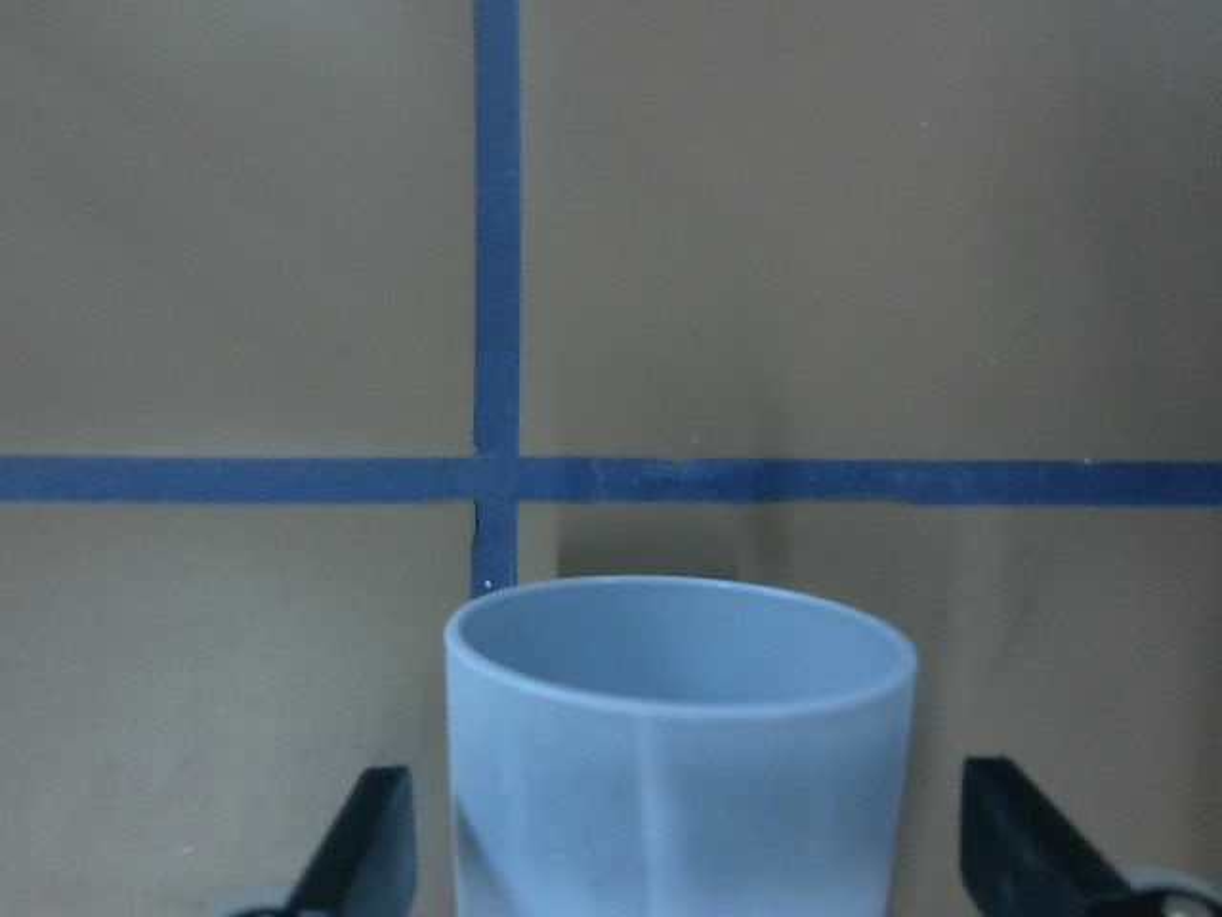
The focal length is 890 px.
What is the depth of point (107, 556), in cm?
19.4
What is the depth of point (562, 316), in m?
0.196
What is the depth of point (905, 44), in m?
0.198
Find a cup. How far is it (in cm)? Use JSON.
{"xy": [680, 746], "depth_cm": 12.0}
